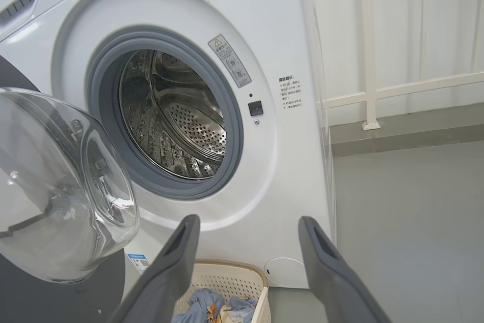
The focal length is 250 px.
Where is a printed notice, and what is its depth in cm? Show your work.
Position in the image: (290, 84)
Edge pixels: (288, 76), (292, 108)
Size in pixels = √((292 - 288)² + (108 - 76)²) = 32 px
Actual size ≈ 4.5 cm
Distance = focal length × actual size / size in pixels = 250 × 4.5 / 32 = 35.2 cm
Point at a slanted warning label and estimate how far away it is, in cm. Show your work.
Position in the image: (219, 45)
Edge pixels: (215, 38), (246, 84)
Size in pixels = √((246 - 215)² + (84 - 38)²) = 55 px
Actual size ≈ 7.9 cm
Distance = focal length × actual size / size in pixels = 250 × 7.9 / 55 = 35.9 cm
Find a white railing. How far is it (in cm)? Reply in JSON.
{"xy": [373, 93], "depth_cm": 101.1}
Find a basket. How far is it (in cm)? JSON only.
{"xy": [233, 277], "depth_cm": 58.0}
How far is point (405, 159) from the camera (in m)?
0.979
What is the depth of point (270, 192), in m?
0.460
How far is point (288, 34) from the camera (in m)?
0.319
